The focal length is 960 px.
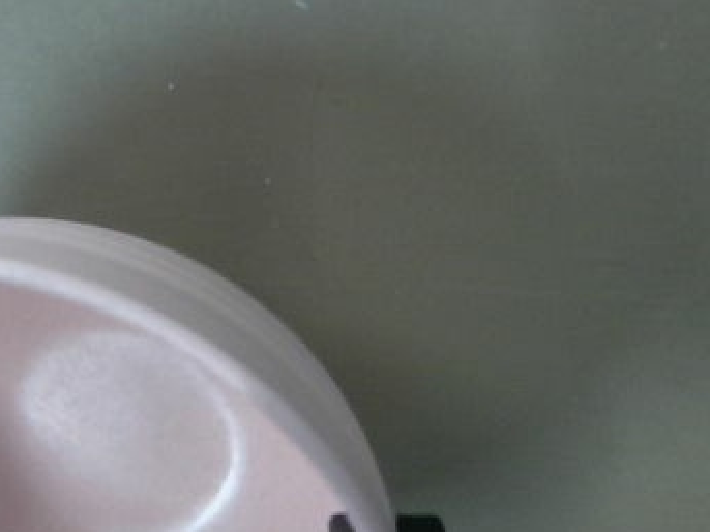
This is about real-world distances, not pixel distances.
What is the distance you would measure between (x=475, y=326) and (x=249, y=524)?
0.202ft

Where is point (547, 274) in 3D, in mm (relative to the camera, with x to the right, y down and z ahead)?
(33, 1, 168)

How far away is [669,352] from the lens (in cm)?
17.0

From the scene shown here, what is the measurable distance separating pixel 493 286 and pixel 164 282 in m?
0.060

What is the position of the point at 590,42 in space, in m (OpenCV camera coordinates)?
(0.037, -0.035, 0.150)

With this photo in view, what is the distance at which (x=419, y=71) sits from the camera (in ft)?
0.513

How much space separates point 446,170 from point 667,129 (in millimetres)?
36

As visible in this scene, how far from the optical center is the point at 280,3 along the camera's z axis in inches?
6.12

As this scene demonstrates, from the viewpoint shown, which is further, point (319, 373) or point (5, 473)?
point (5, 473)

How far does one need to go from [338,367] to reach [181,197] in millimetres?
44

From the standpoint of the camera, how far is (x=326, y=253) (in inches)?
6.84

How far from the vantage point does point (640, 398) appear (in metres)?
0.175

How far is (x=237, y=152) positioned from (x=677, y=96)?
0.241 ft

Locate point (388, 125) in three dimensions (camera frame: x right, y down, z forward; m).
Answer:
(0.006, -0.024, 0.161)

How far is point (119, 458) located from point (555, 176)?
10.3 cm

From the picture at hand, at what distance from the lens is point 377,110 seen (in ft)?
0.526

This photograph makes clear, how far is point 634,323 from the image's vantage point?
0.169 m

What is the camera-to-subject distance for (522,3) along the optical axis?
0.488ft

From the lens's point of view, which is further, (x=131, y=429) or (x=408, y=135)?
(x=131, y=429)

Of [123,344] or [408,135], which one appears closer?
[408,135]

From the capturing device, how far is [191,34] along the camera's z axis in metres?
0.160
